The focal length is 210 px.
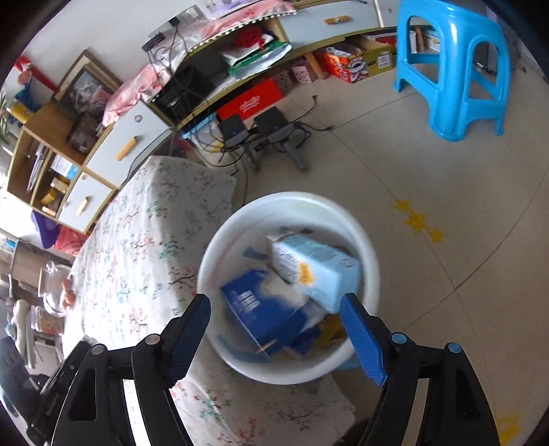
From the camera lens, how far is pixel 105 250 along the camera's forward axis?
1.126ft

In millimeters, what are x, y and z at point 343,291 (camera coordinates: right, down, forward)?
(63, 46, 186)

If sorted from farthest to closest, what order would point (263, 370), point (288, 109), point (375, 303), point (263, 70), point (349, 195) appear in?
1. point (288, 109)
2. point (263, 70)
3. point (349, 195)
4. point (263, 370)
5. point (375, 303)

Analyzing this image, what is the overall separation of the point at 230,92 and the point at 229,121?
0.716 feet

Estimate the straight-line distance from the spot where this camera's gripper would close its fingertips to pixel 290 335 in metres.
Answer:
0.10

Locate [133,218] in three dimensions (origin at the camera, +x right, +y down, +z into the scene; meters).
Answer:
(-0.255, -0.043, 0.318)

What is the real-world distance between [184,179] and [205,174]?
2.74 inches

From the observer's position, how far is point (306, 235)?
0.962 feet

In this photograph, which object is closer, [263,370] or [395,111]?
[263,370]

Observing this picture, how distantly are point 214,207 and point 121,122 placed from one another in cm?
55.3

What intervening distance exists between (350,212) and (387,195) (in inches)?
4.32

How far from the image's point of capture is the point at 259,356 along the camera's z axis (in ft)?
0.64

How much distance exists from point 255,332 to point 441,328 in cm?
41.9

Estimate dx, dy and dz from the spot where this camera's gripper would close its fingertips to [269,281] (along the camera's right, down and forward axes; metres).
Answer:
(-0.008, 0.010, 0.115)

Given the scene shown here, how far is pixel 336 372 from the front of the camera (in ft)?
1.28

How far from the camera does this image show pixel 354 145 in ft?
1.86

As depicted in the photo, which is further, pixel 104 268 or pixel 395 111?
pixel 395 111

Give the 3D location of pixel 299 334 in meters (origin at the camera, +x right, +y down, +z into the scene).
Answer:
(0.026, 0.101, 0.214)

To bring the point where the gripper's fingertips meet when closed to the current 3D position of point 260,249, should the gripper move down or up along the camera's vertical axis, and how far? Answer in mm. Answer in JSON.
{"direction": "up", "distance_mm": 25}

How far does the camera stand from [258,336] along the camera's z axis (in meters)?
0.20

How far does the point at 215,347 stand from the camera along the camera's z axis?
190mm

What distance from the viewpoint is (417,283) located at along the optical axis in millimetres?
388

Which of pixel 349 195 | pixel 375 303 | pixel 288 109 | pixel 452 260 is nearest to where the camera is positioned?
pixel 375 303

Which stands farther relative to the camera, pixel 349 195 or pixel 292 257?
pixel 349 195

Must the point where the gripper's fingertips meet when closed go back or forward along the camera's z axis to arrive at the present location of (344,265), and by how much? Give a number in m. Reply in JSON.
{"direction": "forward", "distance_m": 0.055}

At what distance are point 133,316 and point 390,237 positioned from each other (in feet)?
1.74

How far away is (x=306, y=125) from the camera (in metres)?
0.67
